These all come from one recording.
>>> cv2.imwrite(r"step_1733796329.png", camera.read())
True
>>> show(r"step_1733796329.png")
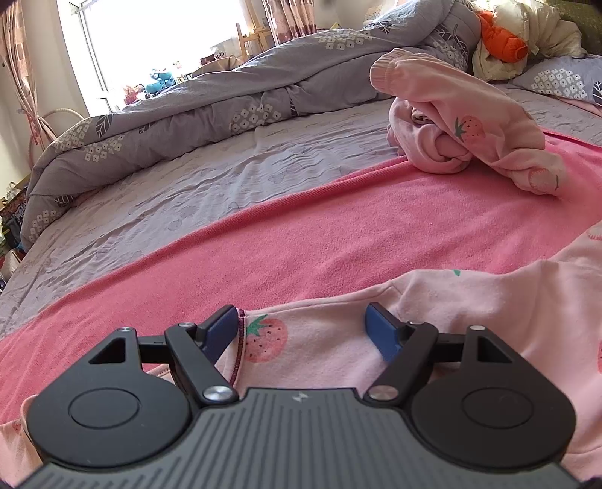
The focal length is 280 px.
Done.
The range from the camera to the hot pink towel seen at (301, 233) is 244 mm.
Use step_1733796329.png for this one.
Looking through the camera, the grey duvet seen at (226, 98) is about 644 mm away.
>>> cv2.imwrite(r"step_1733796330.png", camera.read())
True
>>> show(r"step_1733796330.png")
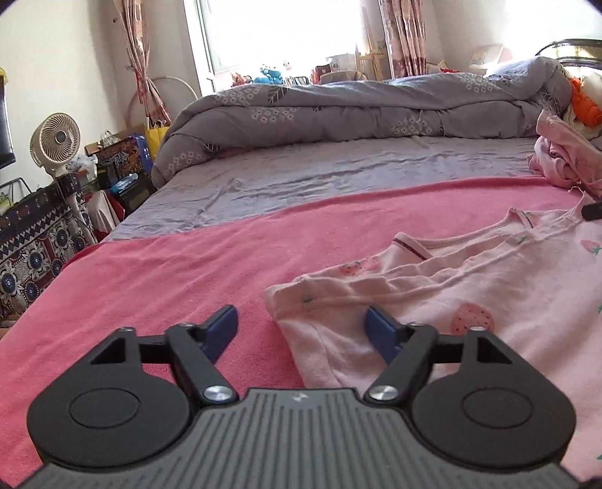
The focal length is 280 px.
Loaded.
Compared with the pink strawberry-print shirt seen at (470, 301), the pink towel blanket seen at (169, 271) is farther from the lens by 135 mm.
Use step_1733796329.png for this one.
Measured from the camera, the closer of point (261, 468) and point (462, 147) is point (261, 468).
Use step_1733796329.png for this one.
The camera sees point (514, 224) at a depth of 184 mm.
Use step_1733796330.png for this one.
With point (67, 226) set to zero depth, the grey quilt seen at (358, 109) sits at -220 mm.
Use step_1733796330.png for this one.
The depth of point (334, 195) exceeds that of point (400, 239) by 203 mm.
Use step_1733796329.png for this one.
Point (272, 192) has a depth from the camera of 340 mm.
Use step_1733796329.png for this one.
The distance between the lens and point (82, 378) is 53 mm.
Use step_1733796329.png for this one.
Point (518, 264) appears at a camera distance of 150 mm.
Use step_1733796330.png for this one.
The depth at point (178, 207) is 524 mm.
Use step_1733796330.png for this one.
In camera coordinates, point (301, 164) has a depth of 662 mm.
